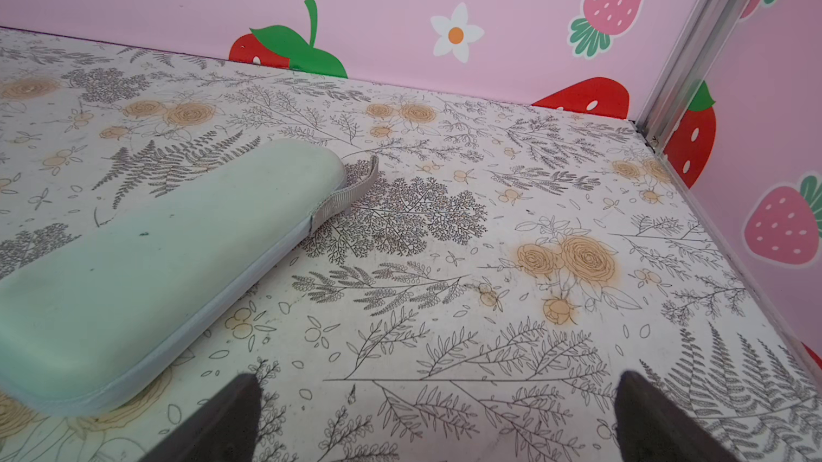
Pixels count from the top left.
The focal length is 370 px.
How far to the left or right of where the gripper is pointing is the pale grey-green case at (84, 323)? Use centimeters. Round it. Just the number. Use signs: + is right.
-14
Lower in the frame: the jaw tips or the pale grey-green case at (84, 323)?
the jaw tips
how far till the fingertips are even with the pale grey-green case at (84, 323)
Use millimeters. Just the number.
47
